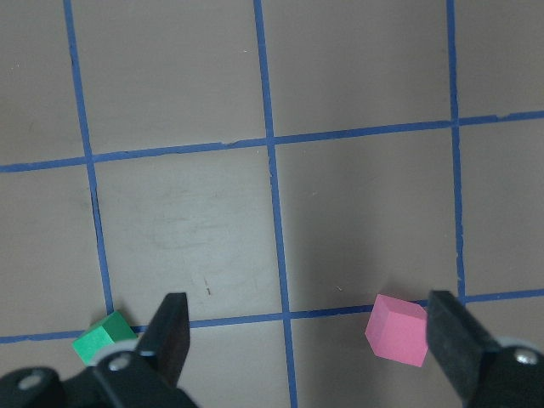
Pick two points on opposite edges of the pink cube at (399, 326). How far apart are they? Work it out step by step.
Physical span ≈ 7.5 cm
Edges: (391, 359), (406, 301)
Apparent span = √((406 − 391)² + (359 − 301)²) = 60 px
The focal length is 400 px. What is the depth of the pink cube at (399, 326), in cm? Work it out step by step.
Distance from the camera = focal length × physical span / apparent span = 400 × 7.5 / 60 = 50.0 cm
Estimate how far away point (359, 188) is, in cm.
51.7
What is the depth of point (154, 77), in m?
0.502
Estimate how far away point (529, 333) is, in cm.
53.7
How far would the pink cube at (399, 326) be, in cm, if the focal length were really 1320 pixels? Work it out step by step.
Distance from the camera = focal length × physical span / apparent span = 1320 × 7.5 / 60 = 165.0 cm
